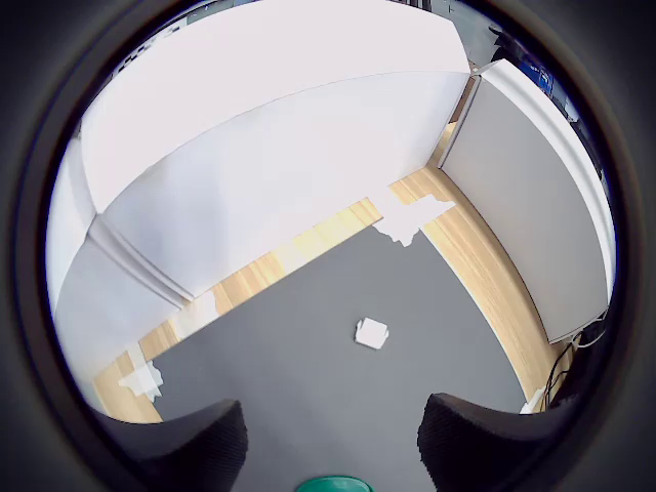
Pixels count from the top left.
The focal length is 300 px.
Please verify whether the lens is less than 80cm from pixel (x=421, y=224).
Yes
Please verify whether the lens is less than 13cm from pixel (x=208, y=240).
No
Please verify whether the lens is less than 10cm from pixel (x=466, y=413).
Yes
